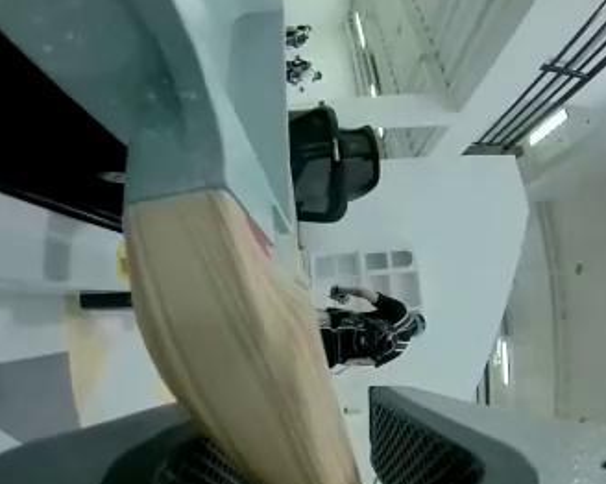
the point at 411,355 depth value: 3.0 m
the point at 324,231 depth value: 3.3 m
the point at 520,111 depth value: 2.6 m
